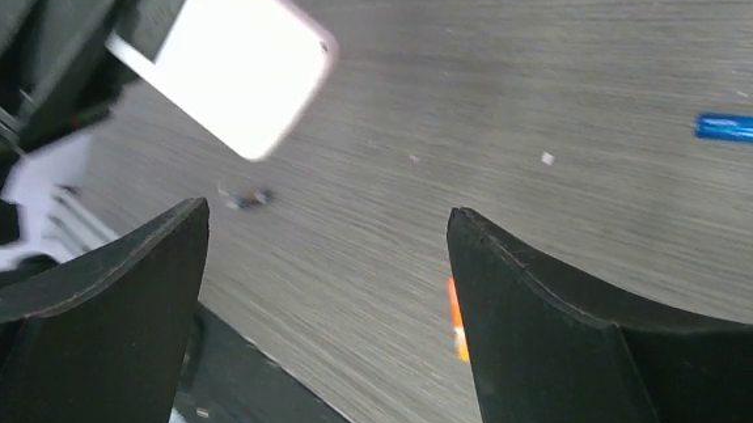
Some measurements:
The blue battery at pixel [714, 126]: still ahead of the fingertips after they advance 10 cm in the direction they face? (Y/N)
N
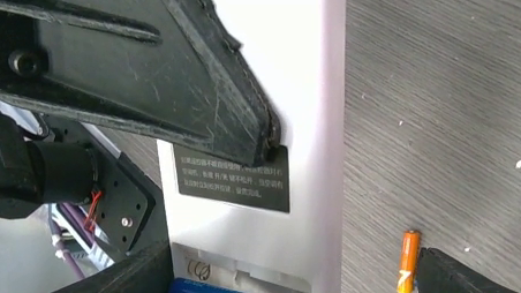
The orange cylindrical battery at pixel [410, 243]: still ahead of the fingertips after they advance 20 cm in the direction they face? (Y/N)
N
